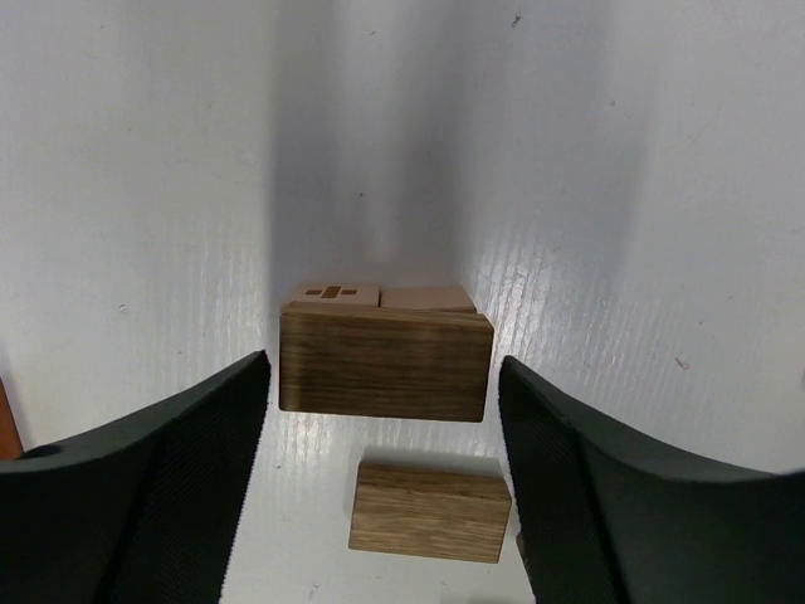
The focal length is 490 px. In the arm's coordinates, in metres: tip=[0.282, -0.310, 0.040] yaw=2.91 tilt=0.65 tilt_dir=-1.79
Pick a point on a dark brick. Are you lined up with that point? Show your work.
Dark brick: at (384, 375)
Going straight down, the gripper lands at: (381, 363)
Error right in the picture ≈ 0.002 m
Error up in the picture ≈ 0.000 m
Picture right, in the arm's axes = (cos(yaw), sin(yaw)) = (cos(2.91), sin(2.91)) = (-0.973, 0.230)
Picture up, in the arm's axes = (-sin(yaw), cos(yaw)) = (-0.230, -0.973)
Move = error right × picture right + error up × picture up = 0.002 × (-0.973, 0.230) + 0.000 × (-0.230, -0.973) = (-0.002, 0.000) m
Target = tip + move = (0.282, -0.310) + (-0.002, 0.000) = (0.280, -0.310) m
Length of the move = √((-0.002)² + 0.000²) = 0.002 m
Lined up (within 0.02 m)? 0.002 < 0.02, so yes
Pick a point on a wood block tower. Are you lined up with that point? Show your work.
Wood block tower: at (384, 330)
Going straight down, the gripper lands at: (381, 363)
Error right in the picture ≈ 0.002 m
Error up in the picture ≈ 0.014 m
Picture right, in the arm's axes = (cos(yaw), sin(yaw)) = (cos(2.91), sin(2.91)) = (-0.973, 0.230)
Picture up, in the arm's axes = (-sin(yaw), cos(yaw)) = (-0.230, -0.973)
Move = error right × picture right + error up × picture up = 0.002 × (-0.973, 0.230) + 0.014 × (-0.230, -0.973) = (-0.005, -0.013) m
Target = tip + move = (0.282, -0.310) + (-0.005, -0.013) = (0.277, -0.323) m
Length of the move = √((-0.005)² + (-0.013)²) = 0.014 m
Lined up (within 0.02 m)? 0.014 < 0.02, so yes
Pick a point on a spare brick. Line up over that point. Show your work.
Spare brick: at (430, 510)
Going straight down, the gripper lands at: (381, 363)
Error right in the picture ≈ 0.018 m
Error up in the picture ≈ -0.066 m
Picture right, in the arm's axes = (cos(yaw), sin(yaw)) = (cos(2.91), sin(2.91)) = (-0.973, 0.230)
Picture up, in the arm's axes = (-sin(yaw), cos(yaw)) = (-0.230, -0.973)
Move = error right × picture right + error up × picture up = 0.018 × (-0.973, 0.230) + (-0.066) × (-0.230, -0.973) = (-0.002, 0.068) m
Target = tip + move = (0.282, -0.310) + (-0.002, 0.068) = (0.280, -0.242) m
Length of the move = √((-0.002)² + 0.068²) = 0.068 m
Lined up before moving (within 0.02 m)? 0.068 ≥ 0.02, so no
